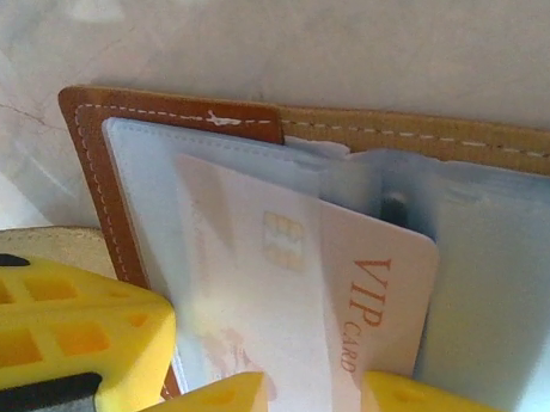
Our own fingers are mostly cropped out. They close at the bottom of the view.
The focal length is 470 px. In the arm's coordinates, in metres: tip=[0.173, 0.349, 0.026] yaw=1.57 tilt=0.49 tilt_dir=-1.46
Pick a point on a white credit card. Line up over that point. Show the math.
White credit card: pixel (378, 277)
Spot straight below the gripper: (329, 371)
Error right in the picture ≈ 0.009 m
Error up in the picture ≈ 0.028 m
Picture right, in the arm's axes = (cos(yaw), sin(yaw)) = (cos(1.57), sin(1.57)) = (0.001, 1.000)
Picture up, in the arm's axes = (-sin(yaw), cos(yaw)) = (-1.000, 0.001)
Move = error right * picture right + error up * picture up = 0.009 * (0.001, 1.000) + 0.028 * (-1.000, 0.001) = (-0.028, 0.009) m
New position = tip + move = (0.173, 0.349) + (-0.028, 0.009) = (0.145, 0.358) m
Distance to move = sqrt((-0.028)^2 + 0.009^2) = 0.029 m
Lined up before moving (within 0.02 m)? 0.029 >= 0.02, so no
